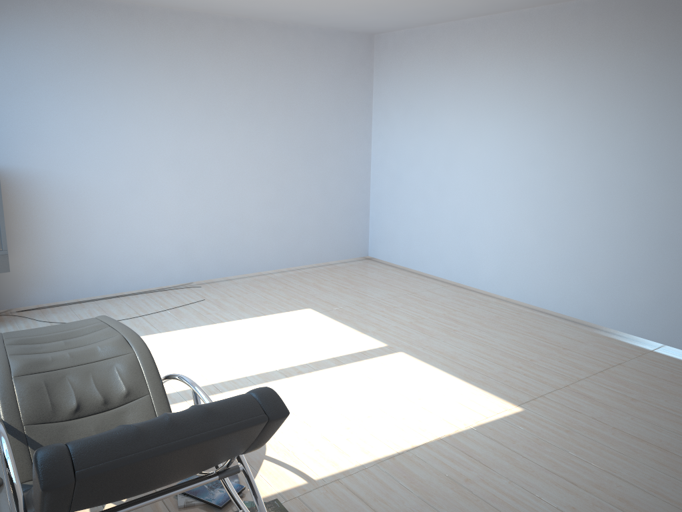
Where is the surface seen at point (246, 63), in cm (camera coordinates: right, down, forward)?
(-106, -215, 659)

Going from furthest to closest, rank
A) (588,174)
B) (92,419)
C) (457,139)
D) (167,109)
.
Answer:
(457,139), (167,109), (588,174), (92,419)

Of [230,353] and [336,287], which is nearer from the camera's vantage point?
[230,353]

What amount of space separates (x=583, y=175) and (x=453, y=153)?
164 centimetres

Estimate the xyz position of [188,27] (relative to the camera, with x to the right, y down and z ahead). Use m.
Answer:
(-1.59, -2.38, 6.14)

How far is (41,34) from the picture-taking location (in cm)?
538

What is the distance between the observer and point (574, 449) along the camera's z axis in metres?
3.44

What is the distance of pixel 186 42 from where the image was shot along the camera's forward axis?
243 inches

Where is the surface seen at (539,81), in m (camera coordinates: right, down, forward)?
(1.91, -1.68, 5.69)

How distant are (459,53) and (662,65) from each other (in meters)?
2.23

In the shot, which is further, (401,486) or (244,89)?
(244,89)

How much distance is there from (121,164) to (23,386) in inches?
148

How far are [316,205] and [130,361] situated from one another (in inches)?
187

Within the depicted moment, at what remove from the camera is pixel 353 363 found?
462 cm

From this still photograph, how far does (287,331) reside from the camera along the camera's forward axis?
5.29 metres

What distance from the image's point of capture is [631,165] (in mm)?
5064

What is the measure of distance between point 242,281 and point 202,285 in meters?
0.47

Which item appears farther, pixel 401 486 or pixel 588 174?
pixel 588 174

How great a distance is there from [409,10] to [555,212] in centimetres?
246

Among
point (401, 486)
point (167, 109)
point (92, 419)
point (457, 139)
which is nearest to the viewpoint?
point (92, 419)

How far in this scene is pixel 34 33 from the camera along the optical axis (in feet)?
17.5

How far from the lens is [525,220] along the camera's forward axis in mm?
6004

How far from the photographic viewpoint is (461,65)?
21.1ft
